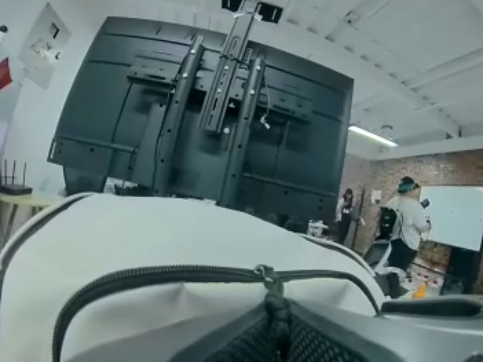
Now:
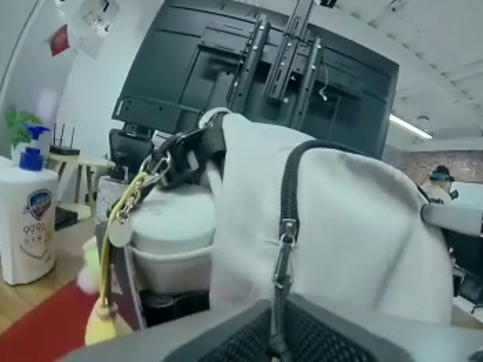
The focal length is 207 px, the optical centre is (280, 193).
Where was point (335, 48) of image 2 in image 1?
[282, 68]
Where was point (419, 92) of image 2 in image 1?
[380, 103]
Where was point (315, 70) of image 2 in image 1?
[255, 95]
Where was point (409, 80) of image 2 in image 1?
[370, 91]
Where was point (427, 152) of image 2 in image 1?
[394, 159]
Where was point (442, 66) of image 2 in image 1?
[402, 75]
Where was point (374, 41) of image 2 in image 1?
[332, 56]
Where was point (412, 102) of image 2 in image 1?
[374, 112]
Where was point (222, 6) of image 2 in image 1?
[158, 29]
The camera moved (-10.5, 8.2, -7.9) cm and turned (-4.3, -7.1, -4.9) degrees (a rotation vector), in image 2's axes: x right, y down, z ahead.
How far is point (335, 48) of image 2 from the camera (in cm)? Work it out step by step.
Match in image 1: (282, 68)
Lens distortion: too large to triangulate
Depth by eye ~ 83.0 cm
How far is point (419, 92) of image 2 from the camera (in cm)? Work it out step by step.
Match in image 1: (380, 103)
Lens distortion: too large to triangulate
Depth by eye ~ 297.5 cm
